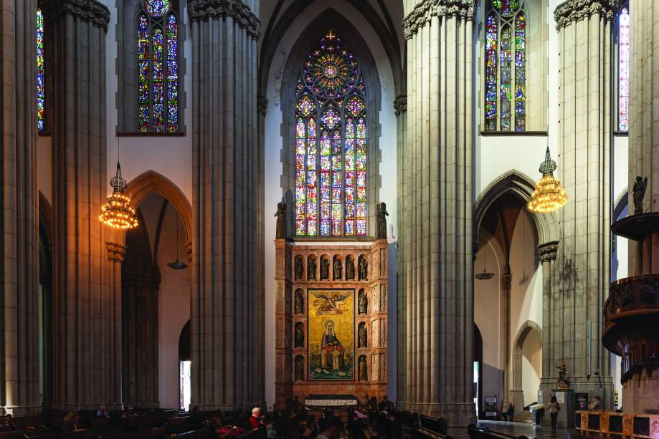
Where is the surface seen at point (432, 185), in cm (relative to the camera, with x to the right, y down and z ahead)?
(349, -114, 2480)

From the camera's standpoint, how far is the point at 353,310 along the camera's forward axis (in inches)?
1305

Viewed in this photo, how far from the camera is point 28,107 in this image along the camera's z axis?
65.2 feet

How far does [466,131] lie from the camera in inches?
990

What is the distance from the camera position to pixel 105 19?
2647 cm

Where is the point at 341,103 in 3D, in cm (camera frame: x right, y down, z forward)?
(59, -559, 3534)

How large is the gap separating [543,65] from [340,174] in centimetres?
1149

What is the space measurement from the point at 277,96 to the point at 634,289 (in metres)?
22.9

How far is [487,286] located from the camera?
113ft

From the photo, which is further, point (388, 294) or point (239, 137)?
point (388, 294)

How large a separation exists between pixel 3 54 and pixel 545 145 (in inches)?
696

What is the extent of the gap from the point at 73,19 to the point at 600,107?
18433 millimetres

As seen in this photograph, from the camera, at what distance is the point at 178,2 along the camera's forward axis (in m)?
28.3

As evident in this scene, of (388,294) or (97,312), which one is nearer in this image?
(97,312)

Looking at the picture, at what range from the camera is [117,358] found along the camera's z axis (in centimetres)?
2550

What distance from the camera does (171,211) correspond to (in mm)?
34094

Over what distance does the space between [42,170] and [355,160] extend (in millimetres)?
14559

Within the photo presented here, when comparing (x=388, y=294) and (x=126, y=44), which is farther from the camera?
(x=388, y=294)

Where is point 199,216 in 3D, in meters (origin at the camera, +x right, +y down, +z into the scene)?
(-4.44, -0.10, 25.09)

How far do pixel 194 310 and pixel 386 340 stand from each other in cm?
1033

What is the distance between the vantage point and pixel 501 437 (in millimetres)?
9945
